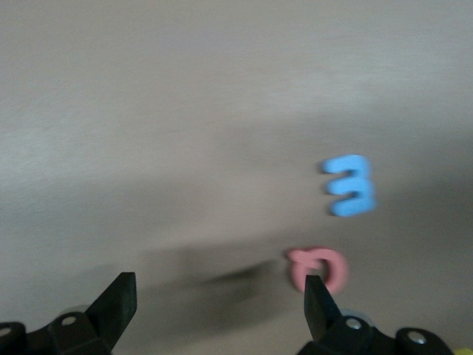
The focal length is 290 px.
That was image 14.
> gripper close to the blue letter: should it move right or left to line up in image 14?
right
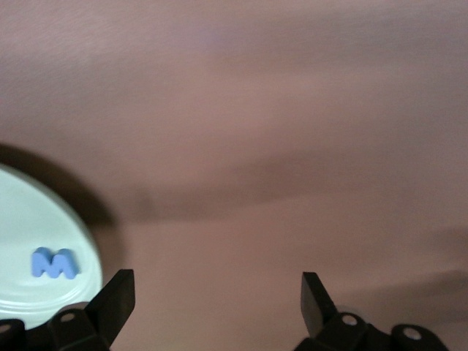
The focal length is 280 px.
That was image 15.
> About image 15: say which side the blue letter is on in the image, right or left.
left
